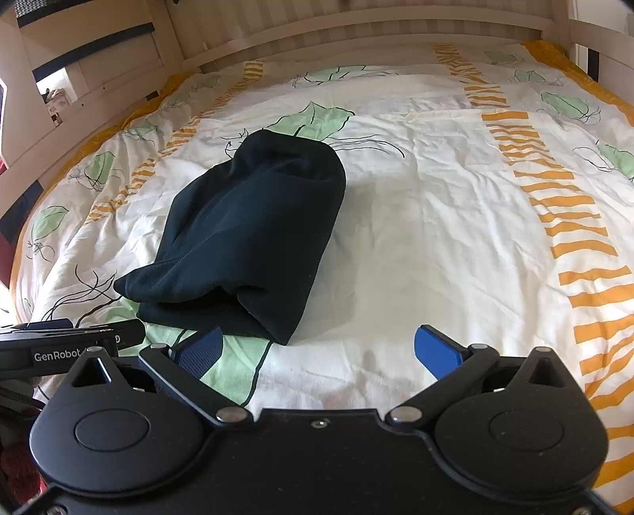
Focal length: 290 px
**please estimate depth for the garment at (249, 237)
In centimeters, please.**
22.9

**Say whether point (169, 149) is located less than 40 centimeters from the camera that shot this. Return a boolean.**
false

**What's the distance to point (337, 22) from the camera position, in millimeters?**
962

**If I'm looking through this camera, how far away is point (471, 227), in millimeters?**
271

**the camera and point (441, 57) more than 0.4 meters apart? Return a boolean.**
true

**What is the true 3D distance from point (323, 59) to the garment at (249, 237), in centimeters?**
110.9

